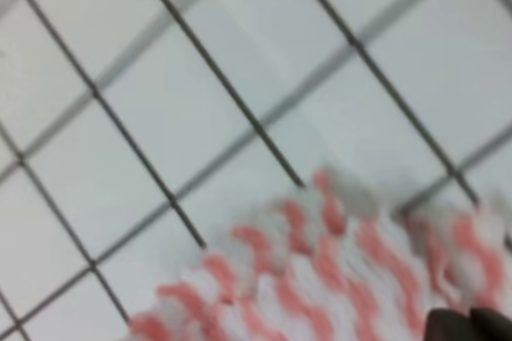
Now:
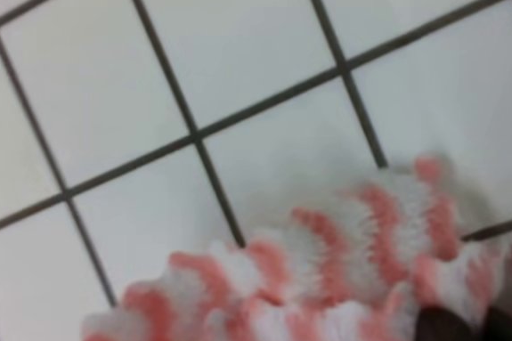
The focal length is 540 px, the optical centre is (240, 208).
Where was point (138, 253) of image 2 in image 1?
[150, 295]
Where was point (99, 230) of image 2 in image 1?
[119, 285]
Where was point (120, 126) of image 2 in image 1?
[119, 206]
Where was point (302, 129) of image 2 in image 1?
[242, 177]
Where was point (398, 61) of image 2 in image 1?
[294, 115]
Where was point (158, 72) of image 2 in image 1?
[137, 162]
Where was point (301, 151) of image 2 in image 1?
[246, 192]
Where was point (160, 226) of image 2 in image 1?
[161, 271]
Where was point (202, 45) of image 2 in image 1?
[162, 137]
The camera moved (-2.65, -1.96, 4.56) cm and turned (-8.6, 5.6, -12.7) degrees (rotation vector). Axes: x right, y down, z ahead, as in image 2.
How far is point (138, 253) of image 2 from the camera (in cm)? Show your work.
In image 1: (150, 295)
Lens distortion: small
Without the rotation = (150, 295) rotated by (8.6, -5.6, 12.7) degrees = (88, 187)
Parallax in y = 187 - 253 = -66 px
Pixels from centre = 187 - 208 = -21 px
Depth = (focal length * move down - pixels from centre * move ahead) / parallax = (540 * (-1.96) - (-21) * 4.56) / (-66) = (-1058.4 - (-95.76)) / (-66) = -962.64 / (-66) = 14.6 cm
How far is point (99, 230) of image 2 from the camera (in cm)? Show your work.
In image 1: (119, 285)
Lens distortion: small
Without the rotation = (119, 285) rotated by (8.6, -5.6, 12.7) degrees = (58, 170)
Parallax in y = 170 - 230 = -60 px
Pixels from centre = 170 - 208 = -38 px
Depth = (focal length * move down - pixels from centre * move ahead) / parallax = (540 * (-1.96) - (-38) * 4.56) / (-60) = (-1058.4 - (-173.28)) / (-60) = -885.12 / (-60) = 14.8 cm
